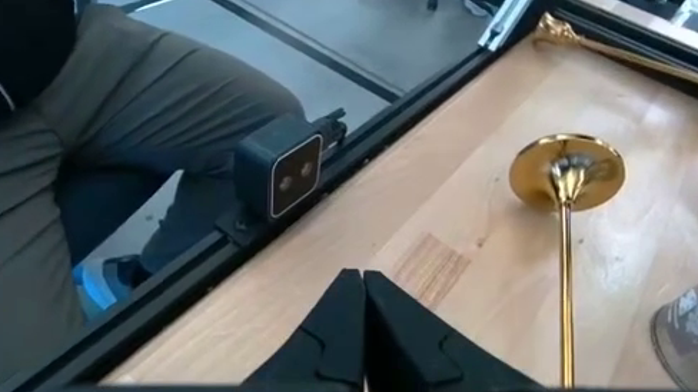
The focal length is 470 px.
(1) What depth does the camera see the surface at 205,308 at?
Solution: 0.236 meters or so.
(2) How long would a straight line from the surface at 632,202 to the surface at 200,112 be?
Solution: Approximately 0.415 meters.
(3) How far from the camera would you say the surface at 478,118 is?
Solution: I'd estimate 0.405 meters.
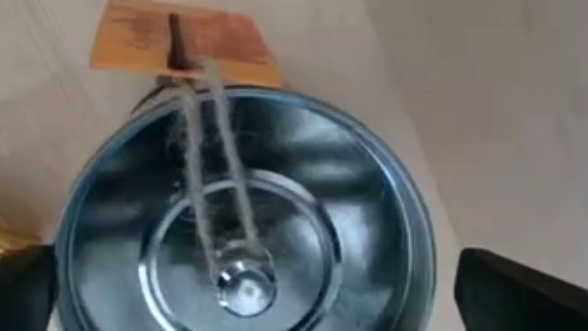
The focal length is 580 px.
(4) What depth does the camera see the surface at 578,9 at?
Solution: 0.206 meters or so.
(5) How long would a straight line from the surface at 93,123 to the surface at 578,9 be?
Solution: Approximately 0.165 meters.
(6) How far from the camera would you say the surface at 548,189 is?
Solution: I'd estimate 0.219 meters.
